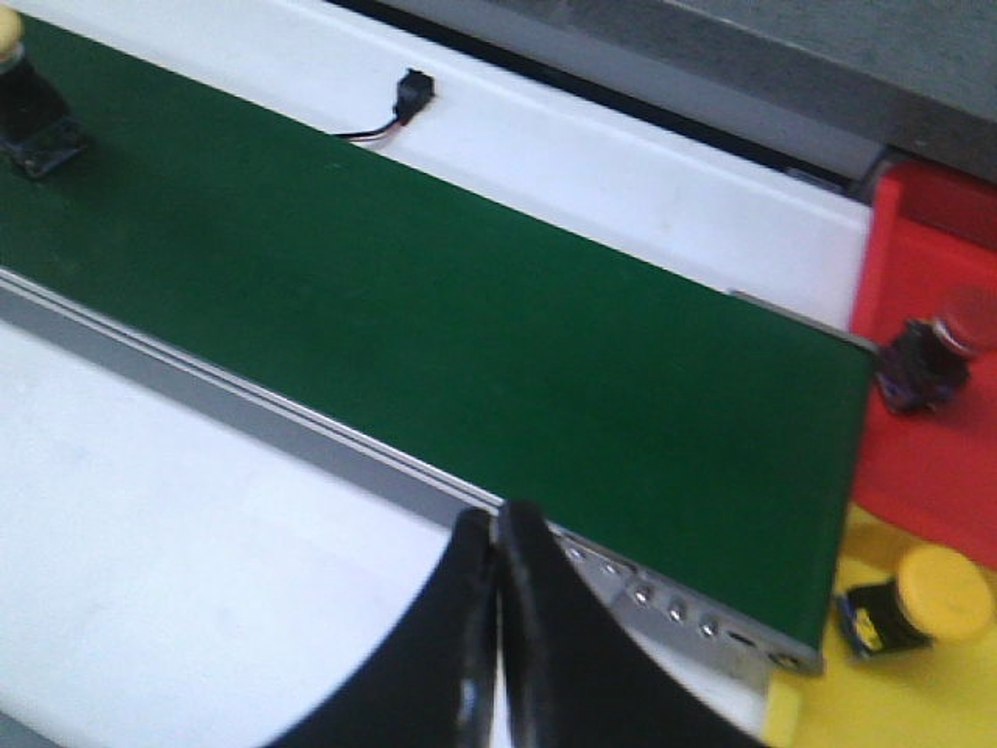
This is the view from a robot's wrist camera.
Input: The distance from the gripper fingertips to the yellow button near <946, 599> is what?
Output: 27.1 cm
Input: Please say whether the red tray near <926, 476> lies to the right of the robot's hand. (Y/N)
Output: Y
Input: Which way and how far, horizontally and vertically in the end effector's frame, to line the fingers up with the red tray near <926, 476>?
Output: right: 22.8 cm and down: 13.6 cm
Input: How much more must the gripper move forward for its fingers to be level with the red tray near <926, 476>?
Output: 27.2 cm
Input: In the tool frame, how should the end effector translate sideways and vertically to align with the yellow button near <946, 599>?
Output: right: 17.7 cm and down: 12.9 cm
